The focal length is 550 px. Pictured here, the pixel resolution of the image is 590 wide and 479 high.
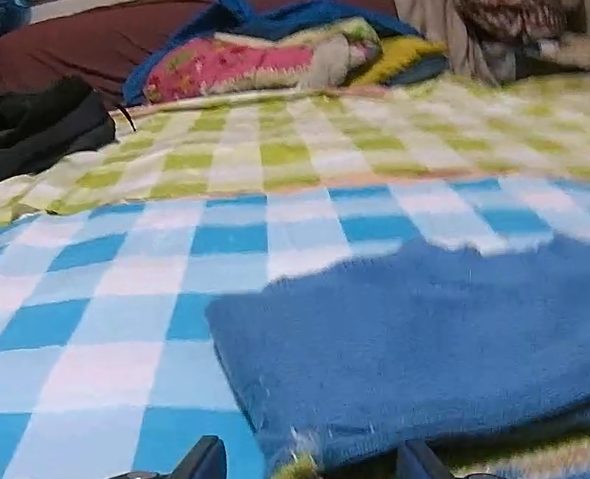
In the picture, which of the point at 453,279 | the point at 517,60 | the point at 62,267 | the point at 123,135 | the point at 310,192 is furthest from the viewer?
the point at 517,60

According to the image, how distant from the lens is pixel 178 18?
1891 millimetres

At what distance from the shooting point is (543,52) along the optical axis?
1.575 meters

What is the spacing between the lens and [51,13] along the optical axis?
201.9 centimetres

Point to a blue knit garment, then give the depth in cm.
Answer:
[492, 349], 21.6 cm

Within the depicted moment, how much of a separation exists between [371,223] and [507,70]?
1746 millimetres

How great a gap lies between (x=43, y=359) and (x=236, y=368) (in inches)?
4.49

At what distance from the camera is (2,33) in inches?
76.89

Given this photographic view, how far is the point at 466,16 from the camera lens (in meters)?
1.896

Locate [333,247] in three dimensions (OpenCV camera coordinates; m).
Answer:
(0.027, 0.006, 0.386)

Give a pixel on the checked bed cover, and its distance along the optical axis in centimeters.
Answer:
(71, 312), 31.2 centimeters

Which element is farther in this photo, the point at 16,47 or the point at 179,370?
the point at 16,47

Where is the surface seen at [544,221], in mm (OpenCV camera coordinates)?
(201, -20, 416)

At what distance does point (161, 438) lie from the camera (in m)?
0.204

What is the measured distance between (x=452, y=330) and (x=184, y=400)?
0.122 metres

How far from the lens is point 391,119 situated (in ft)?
2.698

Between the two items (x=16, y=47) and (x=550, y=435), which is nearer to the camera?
(x=550, y=435)

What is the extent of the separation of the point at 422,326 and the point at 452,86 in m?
1.003

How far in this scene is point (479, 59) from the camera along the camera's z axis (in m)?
1.955
